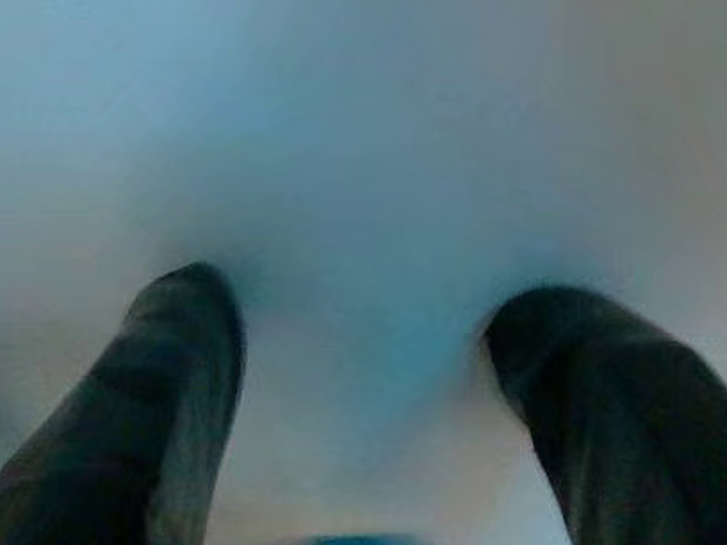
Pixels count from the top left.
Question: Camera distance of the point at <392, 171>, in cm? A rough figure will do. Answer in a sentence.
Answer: The distance from the camera to the point at <392, 171> is 9 centimetres.

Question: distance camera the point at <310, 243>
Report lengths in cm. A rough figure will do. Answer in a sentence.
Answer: The z-distance from the camera to the point at <310, 243> is 9 centimetres.

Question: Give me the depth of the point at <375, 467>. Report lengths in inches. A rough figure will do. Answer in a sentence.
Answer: In this image, the depth of the point at <375, 467> is roughly 4 inches.

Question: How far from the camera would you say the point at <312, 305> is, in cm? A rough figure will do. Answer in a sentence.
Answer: From the viewpoint of this photo, the point at <312, 305> is 10 centimetres away.

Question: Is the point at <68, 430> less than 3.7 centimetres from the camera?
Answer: no

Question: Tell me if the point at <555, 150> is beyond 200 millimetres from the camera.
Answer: no

